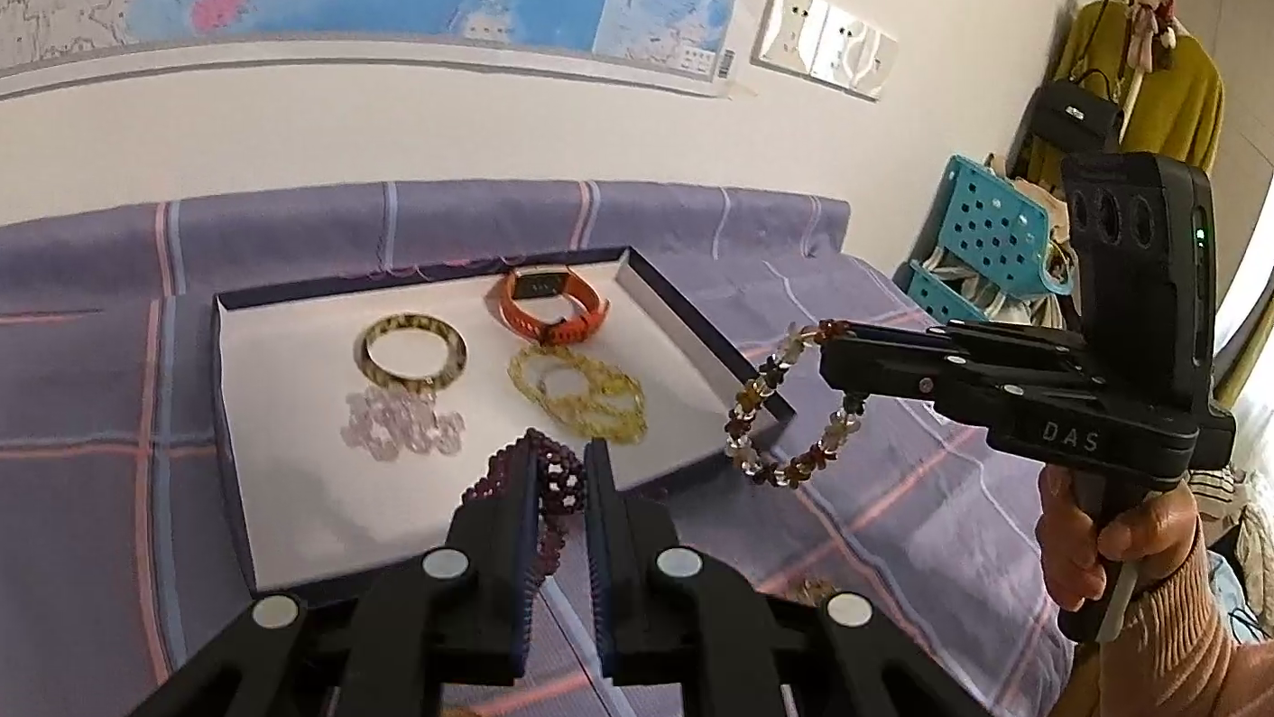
Prompt: Could you figure out which of the shallow white box and the teal perforated basket located at (x=996, y=231) is farther away?
Response: the teal perforated basket

Prompt: Could a parallel gripper set to 4.6cm close around the orange watch? Answer yes or no.
Response: no

Prompt: Along the viewing direction, how far away is the orange watch? Round it.
Response: roughly 38cm

